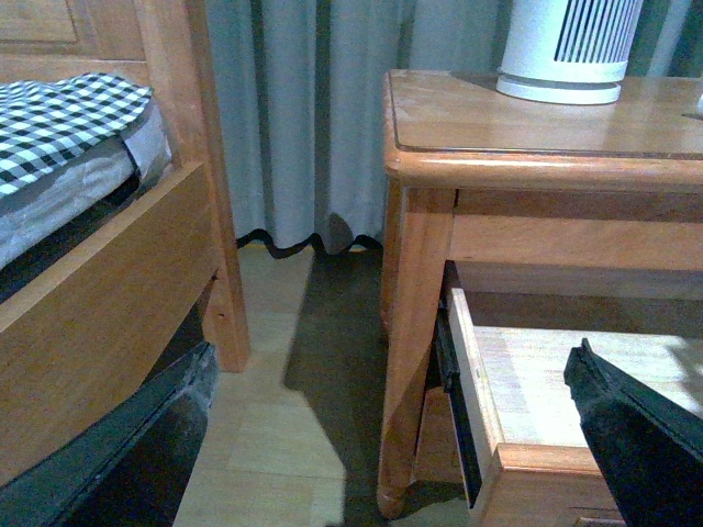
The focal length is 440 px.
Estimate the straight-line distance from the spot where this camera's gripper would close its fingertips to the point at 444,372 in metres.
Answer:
0.27

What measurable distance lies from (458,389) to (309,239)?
3.133 feet

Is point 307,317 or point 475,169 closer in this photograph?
point 475,169

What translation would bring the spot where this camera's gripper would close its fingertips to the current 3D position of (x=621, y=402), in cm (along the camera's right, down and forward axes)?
(4.3, 0.4, -1.9)

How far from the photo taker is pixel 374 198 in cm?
108.1

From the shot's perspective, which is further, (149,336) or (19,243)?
(149,336)

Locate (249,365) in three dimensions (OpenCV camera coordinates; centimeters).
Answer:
(-18.9, 17.8, 82.0)

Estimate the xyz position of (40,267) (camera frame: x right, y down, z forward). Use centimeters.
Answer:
(-25.0, -0.2, 34.8)

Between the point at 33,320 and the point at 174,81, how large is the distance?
13.38 inches

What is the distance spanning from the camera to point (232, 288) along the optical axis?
2.286ft

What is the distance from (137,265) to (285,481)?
1.241ft

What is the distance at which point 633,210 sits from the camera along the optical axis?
0.32 metres

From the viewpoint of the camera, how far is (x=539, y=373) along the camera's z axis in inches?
13.67

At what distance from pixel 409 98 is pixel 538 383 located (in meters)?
0.33

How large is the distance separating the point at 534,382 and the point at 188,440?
1.022 ft

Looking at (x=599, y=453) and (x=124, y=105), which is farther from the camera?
(x=124, y=105)

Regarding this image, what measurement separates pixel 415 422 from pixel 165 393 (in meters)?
0.42

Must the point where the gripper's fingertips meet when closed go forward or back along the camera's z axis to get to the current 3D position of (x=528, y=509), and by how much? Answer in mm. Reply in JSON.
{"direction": "forward", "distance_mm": 128}

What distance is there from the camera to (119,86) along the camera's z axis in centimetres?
49.6

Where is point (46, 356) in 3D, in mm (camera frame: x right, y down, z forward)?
(-215, 61, 306)

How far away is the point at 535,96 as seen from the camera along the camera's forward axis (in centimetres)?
47.9

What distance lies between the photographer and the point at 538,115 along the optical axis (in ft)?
1.38

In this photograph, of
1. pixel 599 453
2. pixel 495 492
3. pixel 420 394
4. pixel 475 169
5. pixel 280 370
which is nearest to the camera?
pixel 599 453

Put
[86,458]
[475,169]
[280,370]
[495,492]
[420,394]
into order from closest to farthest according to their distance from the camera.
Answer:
[86,458] < [495,492] < [475,169] < [420,394] < [280,370]

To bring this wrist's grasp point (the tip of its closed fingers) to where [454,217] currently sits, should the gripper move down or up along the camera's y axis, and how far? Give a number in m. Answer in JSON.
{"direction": "up", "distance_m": 0.061}

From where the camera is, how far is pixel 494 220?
33.6 centimetres

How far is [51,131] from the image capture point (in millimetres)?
375
